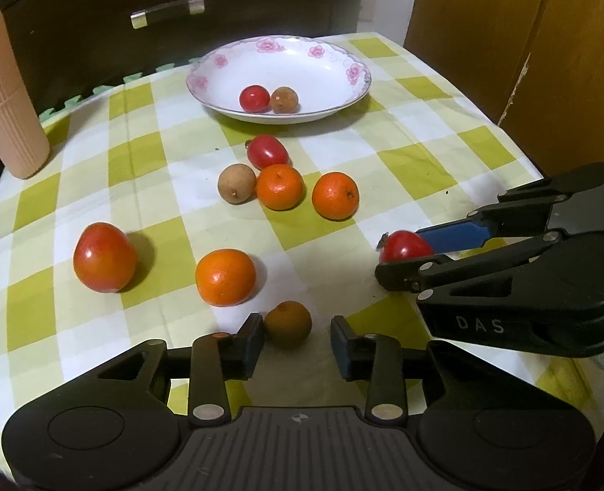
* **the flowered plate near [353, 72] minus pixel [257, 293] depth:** 0.104 m.
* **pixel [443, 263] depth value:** 0.133 m.
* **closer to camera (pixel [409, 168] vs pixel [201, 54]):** Pixel [409, 168].
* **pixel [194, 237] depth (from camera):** 0.196 m.
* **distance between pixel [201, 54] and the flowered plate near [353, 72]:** 0.210 m.
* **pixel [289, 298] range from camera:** 0.179 m.
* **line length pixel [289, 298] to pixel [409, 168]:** 0.156 m.
